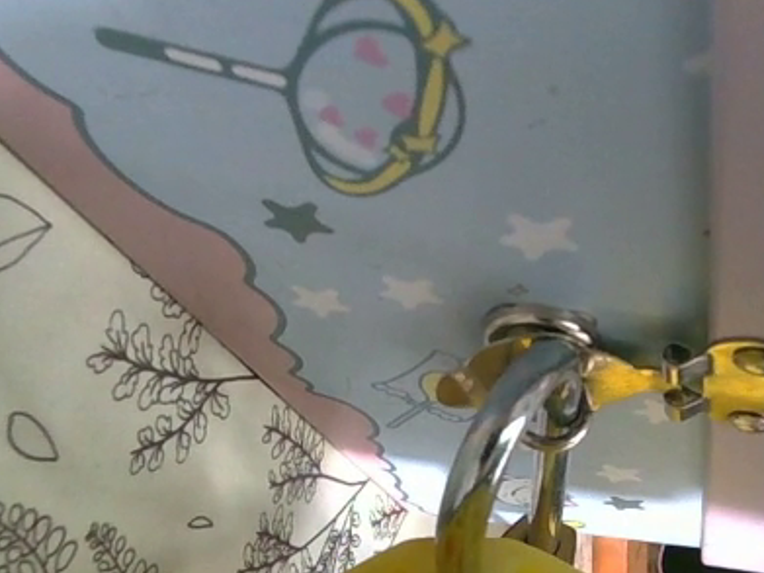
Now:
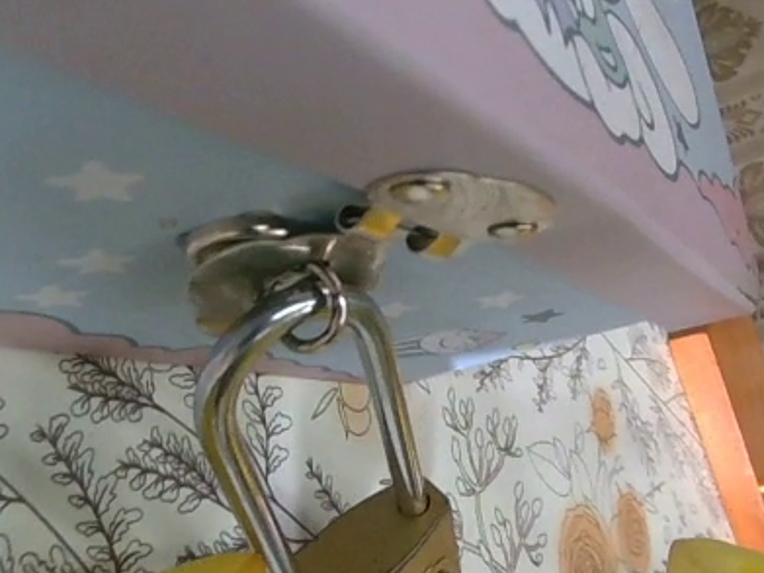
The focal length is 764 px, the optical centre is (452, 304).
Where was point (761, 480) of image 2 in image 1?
hidden
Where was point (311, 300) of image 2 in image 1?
moved
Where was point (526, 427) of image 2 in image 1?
hidden
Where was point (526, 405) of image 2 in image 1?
hidden
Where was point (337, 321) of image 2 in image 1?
moved
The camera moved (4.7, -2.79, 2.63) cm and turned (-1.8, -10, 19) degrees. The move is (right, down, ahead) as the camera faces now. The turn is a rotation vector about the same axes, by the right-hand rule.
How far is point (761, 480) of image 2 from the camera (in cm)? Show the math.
In image 1: hidden, so can't triangulate
Depth ~ 35.5 cm
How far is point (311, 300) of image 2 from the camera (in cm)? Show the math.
In image 1: it moved, so can't triangulate
Depth ~ 7.2 cm
